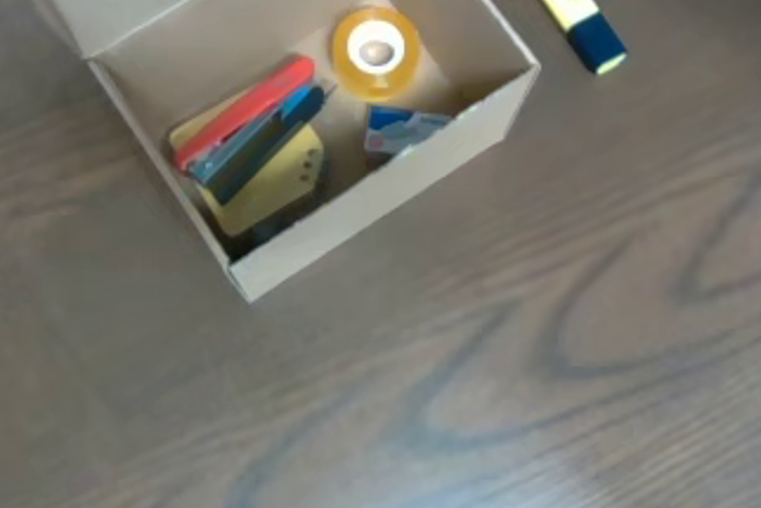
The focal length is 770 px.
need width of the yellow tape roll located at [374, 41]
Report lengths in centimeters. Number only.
5.6
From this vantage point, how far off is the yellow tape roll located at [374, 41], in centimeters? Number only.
48.9
